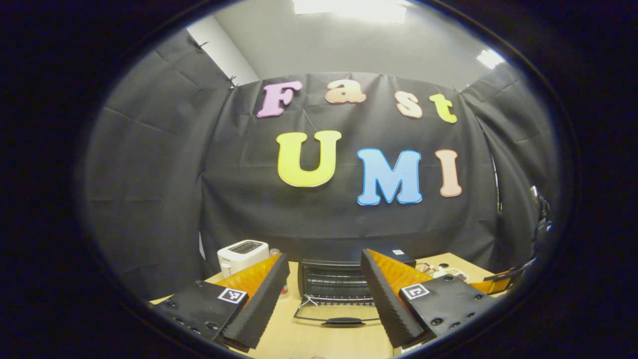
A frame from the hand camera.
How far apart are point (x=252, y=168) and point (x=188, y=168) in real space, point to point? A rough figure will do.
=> 405 mm
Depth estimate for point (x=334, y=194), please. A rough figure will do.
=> 767 mm
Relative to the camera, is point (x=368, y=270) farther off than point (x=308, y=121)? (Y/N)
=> N
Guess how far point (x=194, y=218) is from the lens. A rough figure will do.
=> 690 mm
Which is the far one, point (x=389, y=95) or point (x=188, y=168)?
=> point (x=389, y=95)
